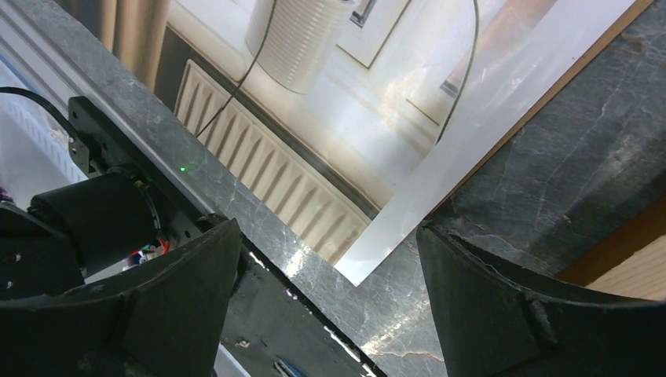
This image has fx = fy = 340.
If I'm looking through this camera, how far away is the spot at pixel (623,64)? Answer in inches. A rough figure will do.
4
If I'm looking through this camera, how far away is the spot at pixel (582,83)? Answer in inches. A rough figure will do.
4
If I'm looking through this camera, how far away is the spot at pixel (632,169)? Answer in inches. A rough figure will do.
4
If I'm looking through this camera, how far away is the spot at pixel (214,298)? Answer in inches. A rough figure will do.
5
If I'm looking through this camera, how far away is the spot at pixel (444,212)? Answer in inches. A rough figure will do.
6
